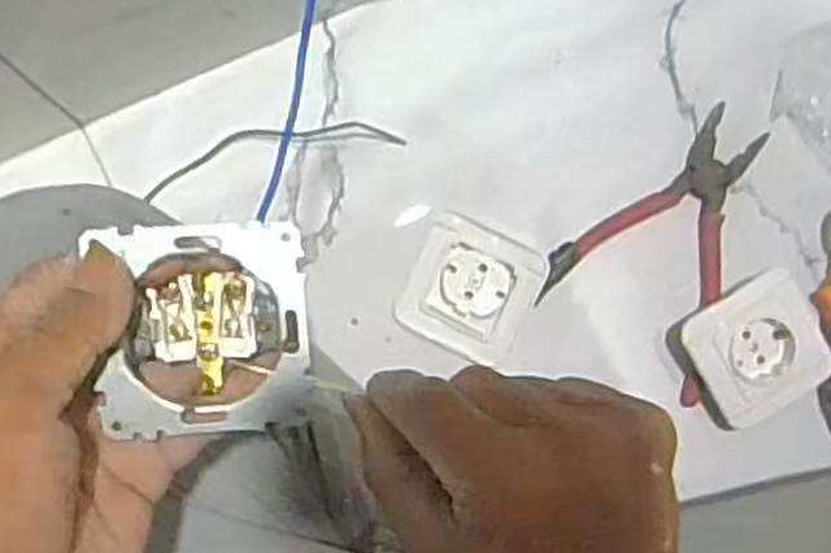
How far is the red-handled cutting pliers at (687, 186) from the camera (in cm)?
59.6
